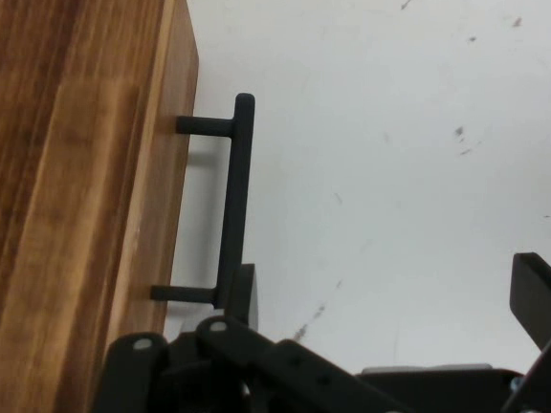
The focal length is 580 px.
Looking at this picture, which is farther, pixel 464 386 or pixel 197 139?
pixel 197 139

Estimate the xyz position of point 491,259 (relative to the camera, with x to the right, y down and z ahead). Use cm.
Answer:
(16.2, 4.0, 43.4)

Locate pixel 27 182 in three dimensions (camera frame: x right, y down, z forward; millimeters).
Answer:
(-136, -13, 322)

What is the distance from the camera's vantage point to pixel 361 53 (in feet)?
1.703

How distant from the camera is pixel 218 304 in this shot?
1.177 feet

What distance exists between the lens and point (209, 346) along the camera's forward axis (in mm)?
129

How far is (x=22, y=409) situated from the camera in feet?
0.899

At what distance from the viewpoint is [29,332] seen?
288 millimetres

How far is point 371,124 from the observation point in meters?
0.487

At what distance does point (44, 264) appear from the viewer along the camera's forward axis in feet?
0.993

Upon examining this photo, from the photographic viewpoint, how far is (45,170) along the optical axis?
0.325 m

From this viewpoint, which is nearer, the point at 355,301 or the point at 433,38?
the point at 355,301

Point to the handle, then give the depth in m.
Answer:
(235, 199), 0.384 m

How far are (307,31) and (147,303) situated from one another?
0.986 ft

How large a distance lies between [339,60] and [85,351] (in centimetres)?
34.0

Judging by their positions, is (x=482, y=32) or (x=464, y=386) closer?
(x=464, y=386)

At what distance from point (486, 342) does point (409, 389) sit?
1.070 feet

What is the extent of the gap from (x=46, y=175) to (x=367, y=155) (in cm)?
25.4

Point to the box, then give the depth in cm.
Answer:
(72,170), 32.5 cm
